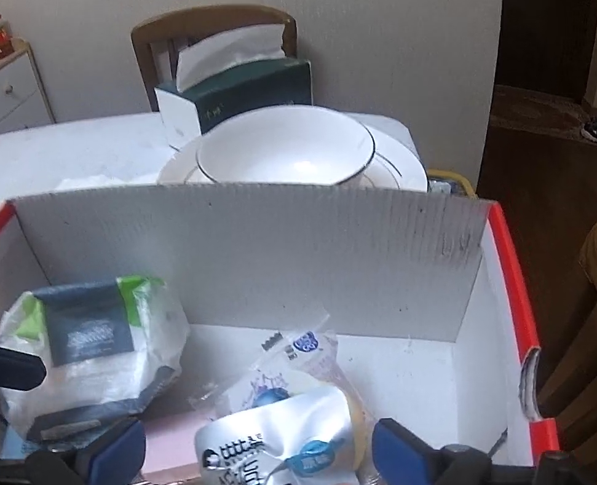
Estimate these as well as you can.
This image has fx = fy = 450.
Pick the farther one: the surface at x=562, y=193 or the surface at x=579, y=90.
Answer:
surface at x=579, y=90
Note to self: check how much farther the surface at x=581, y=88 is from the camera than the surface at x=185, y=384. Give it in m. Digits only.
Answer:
2.17
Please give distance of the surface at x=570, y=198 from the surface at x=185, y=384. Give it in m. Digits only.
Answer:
1.93
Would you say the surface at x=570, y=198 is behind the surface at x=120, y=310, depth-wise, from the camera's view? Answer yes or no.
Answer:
Yes
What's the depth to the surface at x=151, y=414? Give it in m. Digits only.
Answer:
0.23
